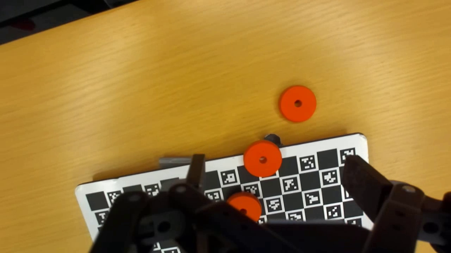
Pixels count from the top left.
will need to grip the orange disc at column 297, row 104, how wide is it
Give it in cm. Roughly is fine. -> Probably around 4 centimeters.
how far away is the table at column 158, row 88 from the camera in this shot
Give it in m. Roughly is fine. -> The table at column 158, row 88 sits about 0.27 meters away.
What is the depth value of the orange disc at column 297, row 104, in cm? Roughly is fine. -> Maybe 27 centimeters.
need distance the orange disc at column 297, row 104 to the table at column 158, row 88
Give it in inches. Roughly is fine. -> roughly 6 inches
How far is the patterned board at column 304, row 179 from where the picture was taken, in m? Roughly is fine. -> That's 0.26 meters.
